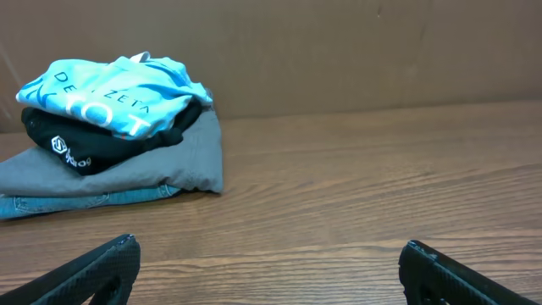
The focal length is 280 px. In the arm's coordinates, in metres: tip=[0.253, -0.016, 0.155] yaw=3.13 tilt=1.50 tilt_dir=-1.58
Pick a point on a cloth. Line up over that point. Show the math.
Cloth: at (127, 96)
Where the gripper would land: below the picture
Gap right in the picture ≈ -0.194 m
Gap up in the picture ≈ 0.289 m
Picture right, in the arm's axes = (cos(yaw), sin(yaw)) = (cos(3.13), sin(3.13)) = (-1.000, 0.012)
Picture up, in the arm's axes = (-sin(yaw), cos(yaw)) = (-0.012, -1.000)
Move = gap right × picture right + gap up × picture up = -0.194 × (-1.000, 0.012) + 0.289 × (-0.012, -1.000) = (0.191, -0.291) m
New position = tip + move = (0.253, -0.016) + (0.191, -0.291) = (0.444, -0.307) m
Length of the move = √(0.191² + (-0.291)²) = 0.348 m
Lined up before the move (within 0.02 m)? 0.348 ≥ 0.02, so no
